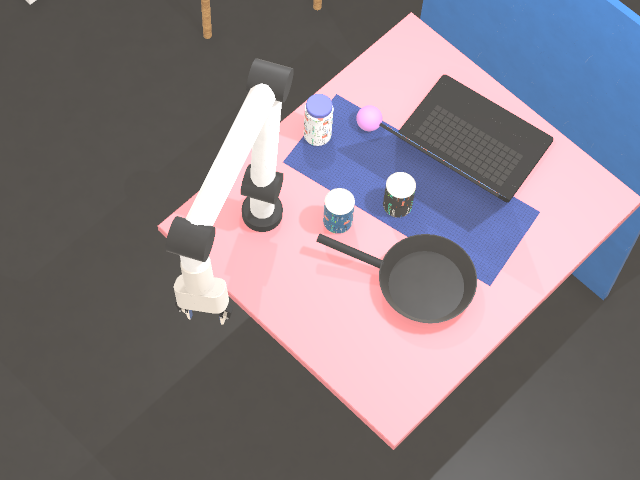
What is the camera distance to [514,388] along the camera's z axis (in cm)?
412.7

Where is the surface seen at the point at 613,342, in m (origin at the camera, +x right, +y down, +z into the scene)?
(0.870, 0.304, 4.203)

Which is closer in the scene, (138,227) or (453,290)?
(453,290)

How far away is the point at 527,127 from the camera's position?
368.4 centimetres

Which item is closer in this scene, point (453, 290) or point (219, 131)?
point (453, 290)

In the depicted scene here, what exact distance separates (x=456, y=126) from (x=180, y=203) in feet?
3.47

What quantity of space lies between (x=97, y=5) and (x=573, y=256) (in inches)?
77.30

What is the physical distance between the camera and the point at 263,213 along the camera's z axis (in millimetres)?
3489

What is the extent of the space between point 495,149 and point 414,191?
30.0 cm

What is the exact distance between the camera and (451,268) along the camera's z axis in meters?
3.50

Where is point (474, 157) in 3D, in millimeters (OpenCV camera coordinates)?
(396, -212, 3637)

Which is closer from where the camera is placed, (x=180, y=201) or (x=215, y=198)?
(x=215, y=198)

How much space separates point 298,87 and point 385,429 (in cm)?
157.8

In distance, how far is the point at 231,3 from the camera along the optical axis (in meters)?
4.71

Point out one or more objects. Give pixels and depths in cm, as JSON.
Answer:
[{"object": "jar", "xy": [318, 119], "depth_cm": 353.5}, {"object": "can", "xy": [338, 210], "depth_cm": 344.6}]

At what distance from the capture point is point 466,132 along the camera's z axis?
367.0cm

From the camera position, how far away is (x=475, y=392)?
4.12 metres

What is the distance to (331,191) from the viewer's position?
3469 mm
